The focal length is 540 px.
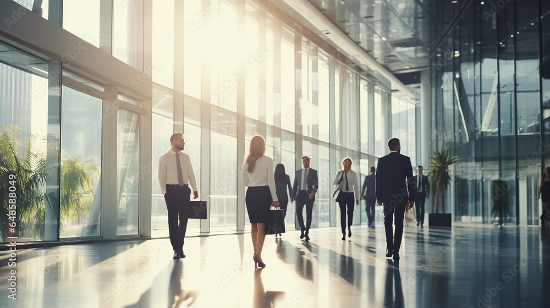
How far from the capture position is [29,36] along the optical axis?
7.34 m

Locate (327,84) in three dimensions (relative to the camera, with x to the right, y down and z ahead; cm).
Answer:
(199, -262, 2052)

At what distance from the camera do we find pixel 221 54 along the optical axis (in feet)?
44.3

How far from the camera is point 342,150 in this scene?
21766mm

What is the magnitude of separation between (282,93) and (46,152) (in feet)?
31.3

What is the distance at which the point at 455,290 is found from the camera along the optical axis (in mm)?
4230

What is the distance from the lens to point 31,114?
25.8ft

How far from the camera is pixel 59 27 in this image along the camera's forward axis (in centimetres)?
805

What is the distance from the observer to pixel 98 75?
9125 millimetres

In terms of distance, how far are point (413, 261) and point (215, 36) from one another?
27.9 feet

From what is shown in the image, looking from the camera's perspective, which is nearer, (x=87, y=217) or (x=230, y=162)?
(x=87, y=217)

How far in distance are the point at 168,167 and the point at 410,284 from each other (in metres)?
3.53

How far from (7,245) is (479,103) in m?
15.7

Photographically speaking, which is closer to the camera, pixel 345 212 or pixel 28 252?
pixel 28 252

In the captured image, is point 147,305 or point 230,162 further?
point 230,162

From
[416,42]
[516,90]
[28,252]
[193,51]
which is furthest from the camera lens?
[416,42]

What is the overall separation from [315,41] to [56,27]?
1184 centimetres

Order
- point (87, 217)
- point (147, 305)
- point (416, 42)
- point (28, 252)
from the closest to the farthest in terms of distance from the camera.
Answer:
point (147, 305) < point (28, 252) < point (87, 217) < point (416, 42)

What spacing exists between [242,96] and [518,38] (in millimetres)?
8051

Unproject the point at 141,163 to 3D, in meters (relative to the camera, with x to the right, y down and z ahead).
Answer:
(-2.65, 0.18, 10.70)

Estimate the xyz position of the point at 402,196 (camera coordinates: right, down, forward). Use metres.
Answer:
(1.57, 0.52, 6.65)

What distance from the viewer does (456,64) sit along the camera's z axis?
70.0 feet

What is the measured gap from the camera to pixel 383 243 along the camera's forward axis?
9523 millimetres
